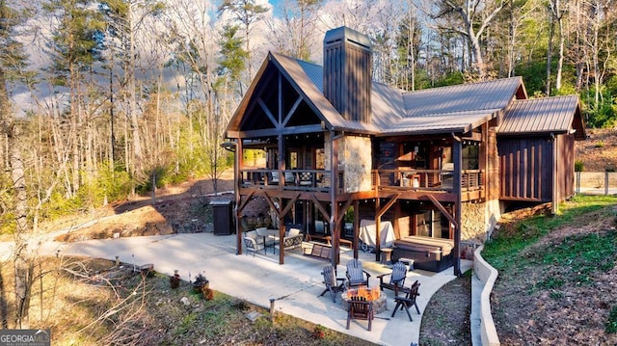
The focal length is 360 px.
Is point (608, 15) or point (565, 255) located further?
point (608, 15)

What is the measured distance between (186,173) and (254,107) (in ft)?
57.5

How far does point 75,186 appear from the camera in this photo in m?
20.3

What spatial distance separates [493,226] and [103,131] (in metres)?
34.8

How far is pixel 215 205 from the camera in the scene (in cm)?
1728

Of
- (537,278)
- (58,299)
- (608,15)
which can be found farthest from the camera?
(608,15)

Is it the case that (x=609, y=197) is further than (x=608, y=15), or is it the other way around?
(x=608, y=15)

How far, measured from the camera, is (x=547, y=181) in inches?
506

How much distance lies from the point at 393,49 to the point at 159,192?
2460 cm

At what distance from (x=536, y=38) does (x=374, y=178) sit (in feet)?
87.8

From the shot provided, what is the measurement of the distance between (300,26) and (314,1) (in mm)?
2188

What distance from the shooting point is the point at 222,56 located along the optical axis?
3070cm

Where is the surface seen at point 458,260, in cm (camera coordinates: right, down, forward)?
(440, 257, 1065)

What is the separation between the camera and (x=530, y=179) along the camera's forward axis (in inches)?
519

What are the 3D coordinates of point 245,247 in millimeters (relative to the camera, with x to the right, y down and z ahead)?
(-2520, 2962, 14492)

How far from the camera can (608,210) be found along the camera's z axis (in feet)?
36.1

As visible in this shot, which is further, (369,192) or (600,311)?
(369,192)

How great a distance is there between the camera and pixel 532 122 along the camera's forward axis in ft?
43.2

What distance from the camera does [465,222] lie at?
13.1 m

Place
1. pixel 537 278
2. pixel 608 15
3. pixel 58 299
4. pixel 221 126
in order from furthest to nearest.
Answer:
pixel 221 126 > pixel 608 15 > pixel 58 299 > pixel 537 278

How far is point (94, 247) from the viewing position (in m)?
15.7

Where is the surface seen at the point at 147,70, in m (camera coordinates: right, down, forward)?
(-12.69, -8.03, 28.53)

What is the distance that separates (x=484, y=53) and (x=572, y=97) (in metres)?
21.5
